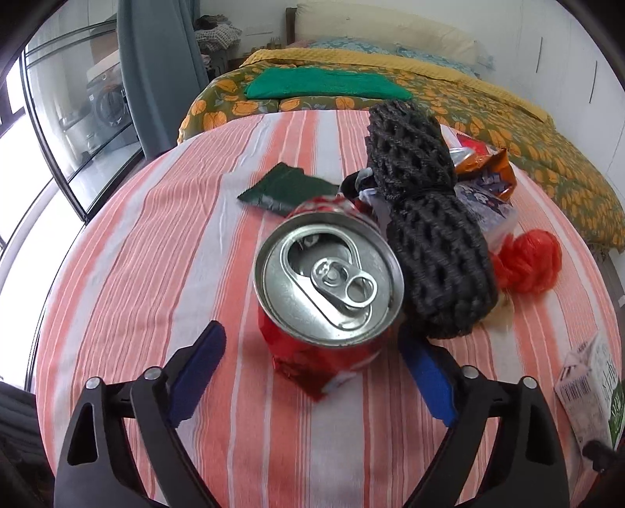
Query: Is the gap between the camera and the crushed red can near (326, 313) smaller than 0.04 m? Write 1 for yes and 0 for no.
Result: 0
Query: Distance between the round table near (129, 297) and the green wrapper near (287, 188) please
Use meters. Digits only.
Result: 0.144
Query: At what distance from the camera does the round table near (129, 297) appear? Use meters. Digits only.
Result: 0.134
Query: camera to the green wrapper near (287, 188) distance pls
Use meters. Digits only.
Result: 0.173
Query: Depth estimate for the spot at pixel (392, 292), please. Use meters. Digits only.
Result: 0.081
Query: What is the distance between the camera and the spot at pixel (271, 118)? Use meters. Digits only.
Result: 0.300
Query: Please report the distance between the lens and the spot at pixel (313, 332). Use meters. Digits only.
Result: 0.073
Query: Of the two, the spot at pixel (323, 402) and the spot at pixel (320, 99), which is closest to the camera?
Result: spot at pixel (323, 402)
